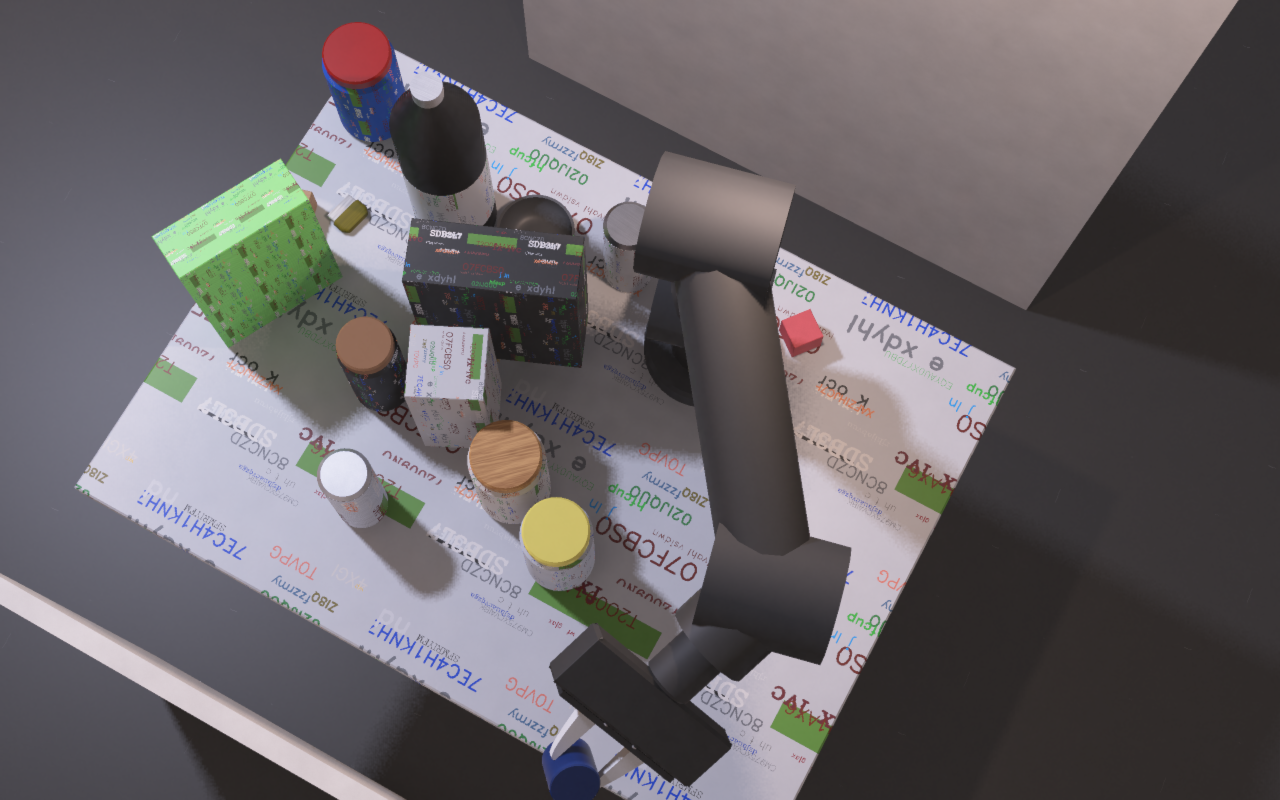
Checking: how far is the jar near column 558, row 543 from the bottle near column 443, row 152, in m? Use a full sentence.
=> The bottle near column 443, row 152 lies at a distance from the jar near column 558, row 543 of about 0.39 m.
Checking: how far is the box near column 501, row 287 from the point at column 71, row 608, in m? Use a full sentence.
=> The point at column 71, row 608 lies at a distance from the box near column 501, row 287 of about 1.06 m.
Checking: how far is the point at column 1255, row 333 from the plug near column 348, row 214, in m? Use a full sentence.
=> The plug near column 348, row 214 lies at a distance from the point at column 1255, row 333 of about 1.36 m.
